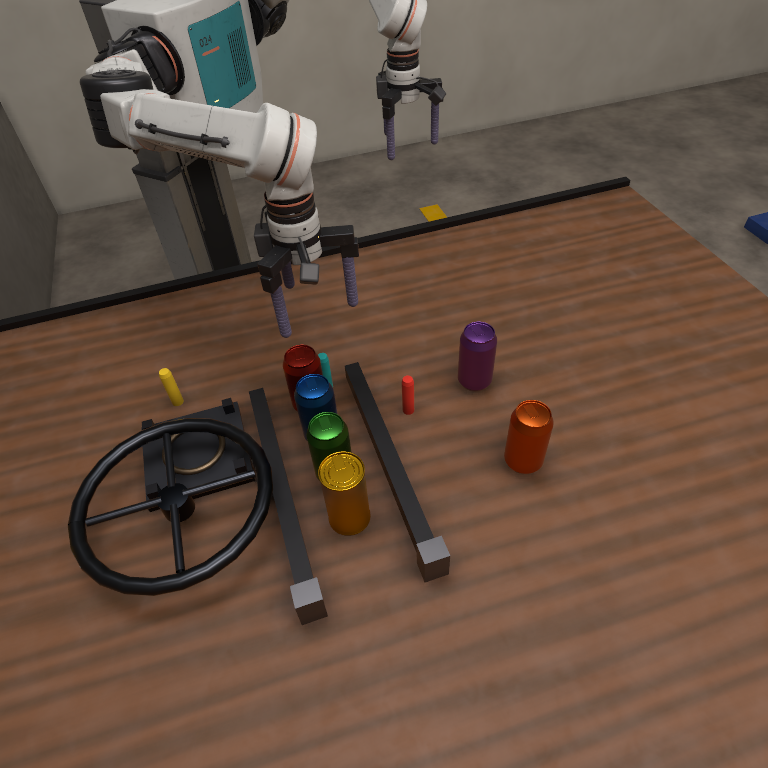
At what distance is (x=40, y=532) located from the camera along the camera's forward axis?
2.844 feet

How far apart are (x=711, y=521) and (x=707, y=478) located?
0.07 metres

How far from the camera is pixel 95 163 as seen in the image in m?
3.04

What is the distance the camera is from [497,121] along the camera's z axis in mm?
3601

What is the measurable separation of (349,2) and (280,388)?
8.675ft

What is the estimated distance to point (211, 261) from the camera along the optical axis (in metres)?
1.84

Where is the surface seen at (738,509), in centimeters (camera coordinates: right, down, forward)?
(50.5, 17.9, 83.9)

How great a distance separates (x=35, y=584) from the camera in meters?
0.81

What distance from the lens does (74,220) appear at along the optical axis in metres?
3.11

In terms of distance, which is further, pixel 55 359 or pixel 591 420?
pixel 55 359

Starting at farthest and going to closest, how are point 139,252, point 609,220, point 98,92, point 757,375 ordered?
1. point 139,252
2. point 609,220
3. point 757,375
4. point 98,92

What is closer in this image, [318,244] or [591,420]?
[318,244]

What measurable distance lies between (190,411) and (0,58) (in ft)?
8.45

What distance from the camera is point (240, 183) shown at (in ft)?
10.80

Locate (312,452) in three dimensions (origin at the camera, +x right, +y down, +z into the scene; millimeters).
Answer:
(-102, 97, 837)

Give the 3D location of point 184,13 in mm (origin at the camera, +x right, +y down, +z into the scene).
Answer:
(-418, -777, 1235)

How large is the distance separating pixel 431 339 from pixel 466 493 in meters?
0.34

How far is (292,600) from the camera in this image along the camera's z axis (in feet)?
2.56

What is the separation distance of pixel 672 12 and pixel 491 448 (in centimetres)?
374.8

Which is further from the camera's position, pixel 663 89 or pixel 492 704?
pixel 663 89

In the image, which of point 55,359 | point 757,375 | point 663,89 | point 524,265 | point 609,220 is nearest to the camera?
point 757,375

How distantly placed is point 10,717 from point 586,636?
0.70m

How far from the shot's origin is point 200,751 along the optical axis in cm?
66.7
